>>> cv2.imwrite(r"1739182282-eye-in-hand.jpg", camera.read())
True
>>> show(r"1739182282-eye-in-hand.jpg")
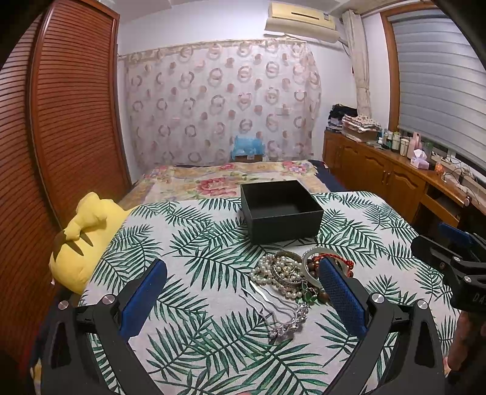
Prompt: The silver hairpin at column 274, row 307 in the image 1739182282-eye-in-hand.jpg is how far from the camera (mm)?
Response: The silver hairpin at column 274, row 307 in the image 1739182282-eye-in-hand.jpg has a depth from the camera of 215 millimetres.

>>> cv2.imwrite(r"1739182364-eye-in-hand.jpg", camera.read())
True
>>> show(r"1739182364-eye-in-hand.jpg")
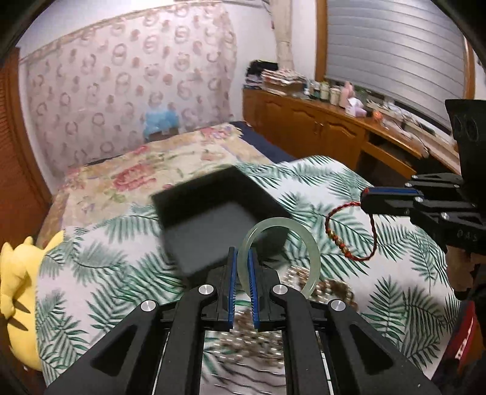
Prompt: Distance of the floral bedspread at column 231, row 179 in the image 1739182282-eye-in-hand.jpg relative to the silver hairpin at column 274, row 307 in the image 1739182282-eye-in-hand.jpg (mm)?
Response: Between the silver hairpin at column 274, row 307 in the image 1739182282-eye-in-hand.jpg and the floral bedspread at column 231, row 179 in the image 1739182282-eye-in-hand.jpg, the distance is 1137 millimetres.

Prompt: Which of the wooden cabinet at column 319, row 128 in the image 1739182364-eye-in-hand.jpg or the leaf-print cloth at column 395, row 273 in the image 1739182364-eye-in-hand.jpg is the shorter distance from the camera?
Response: Of the wooden cabinet at column 319, row 128 in the image 1739182364-eye-in-hand.jpg and the leaf-print cloth at column 395, row 273 in the image 1739182364-eye-in-hand.jpg, the lower depth value goes to the leaf-print cloth.

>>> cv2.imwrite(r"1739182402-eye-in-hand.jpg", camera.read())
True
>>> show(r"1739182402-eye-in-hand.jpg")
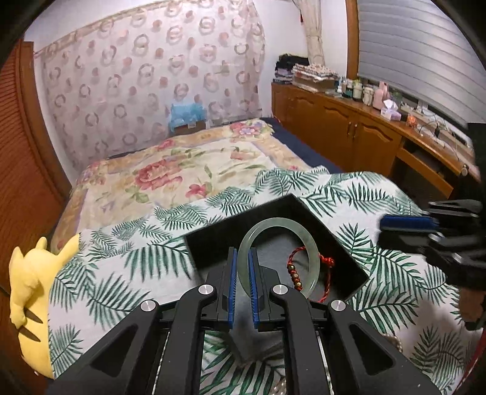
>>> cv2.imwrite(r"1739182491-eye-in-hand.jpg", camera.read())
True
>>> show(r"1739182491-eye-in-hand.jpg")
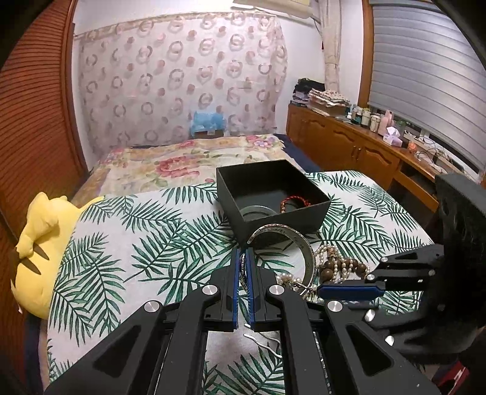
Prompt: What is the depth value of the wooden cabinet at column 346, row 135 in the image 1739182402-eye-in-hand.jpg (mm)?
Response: Measured from the camera, the wooden cabinet at column 346, row 135 in the image 1739182402-eye-in-hand.jpg is 1194 millimetres away.

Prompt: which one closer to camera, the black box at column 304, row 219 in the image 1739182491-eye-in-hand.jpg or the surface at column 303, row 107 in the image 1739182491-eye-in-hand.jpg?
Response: Depth-wise, of the black box at column 304, row 219 in the image 1739182491-eye-in-hand.jpg and the surface at column 303, row 107 in the image 1739182491-eye-in-hand.jpg, the nearer is the black box at column 304, row 219 in the image 1739182491-eye-in-hand.jpg.

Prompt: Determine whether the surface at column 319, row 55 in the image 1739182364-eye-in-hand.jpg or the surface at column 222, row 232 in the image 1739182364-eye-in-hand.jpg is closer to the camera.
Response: Of the surface at column 319, row 55 in the image 1739182364-eye-in-hand.jpg and the surface at column 222, row 232 in the image 1739182364-eye-in-hand.jpg, the one in front from the camera's view is the surface at column 222, row 232 in the image 1739182364-eye-in-hand.jpg.

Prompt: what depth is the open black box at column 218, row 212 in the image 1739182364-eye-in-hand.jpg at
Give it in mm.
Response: The z-distance from the camera to the open black box at column 218, row 212 in the image 1739182364-eye-in-hand.jpg is 279 millimetres.

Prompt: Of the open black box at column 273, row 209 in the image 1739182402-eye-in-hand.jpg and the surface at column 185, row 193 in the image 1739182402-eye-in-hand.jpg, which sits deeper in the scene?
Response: As for the open black box at column 273, row 209 in the image 1739182402-eye-in-hand.jpg and the surface at column 185, row 193 in the image 1739182402-eye-in-hand.jpg, the farther away is the surface at column 185, row 193 in the image 1739182402-eye-in-hand.jpg.

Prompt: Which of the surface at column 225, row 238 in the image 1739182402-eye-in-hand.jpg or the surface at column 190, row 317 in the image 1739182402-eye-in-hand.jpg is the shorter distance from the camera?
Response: Between the surface at column 225, row 238 in the image 1739182402-eye-in-hand.jpg and the surface at column 190, row 317 in the image 1739182402-eye-in-hand.jpg, the one closer to the camera is the surface at column 190, row 317 in the image 1739182402-eye-in-hand.jpg.

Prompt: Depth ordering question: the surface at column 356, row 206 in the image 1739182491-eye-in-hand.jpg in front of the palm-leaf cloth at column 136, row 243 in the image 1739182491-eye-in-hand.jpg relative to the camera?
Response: Nope.

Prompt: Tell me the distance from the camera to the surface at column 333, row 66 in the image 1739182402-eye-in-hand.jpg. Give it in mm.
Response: The distance between the lens and the surface at column 333, row 66 in the image 1739182402-eye-in-hand.jpg is 1335 millimetres.

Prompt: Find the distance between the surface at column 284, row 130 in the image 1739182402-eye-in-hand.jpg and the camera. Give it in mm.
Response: The camera depth at the surface at column 284, row 130 in the image 1739182402-eye-in-hand.jpg is 1221 millimetres.

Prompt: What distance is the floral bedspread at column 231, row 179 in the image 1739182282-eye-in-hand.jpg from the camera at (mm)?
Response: The camera is separated from the floral bedspread at column 231, row 179 in the image 1739182282-eye-in-hand.jpg by 1299 millimetres.

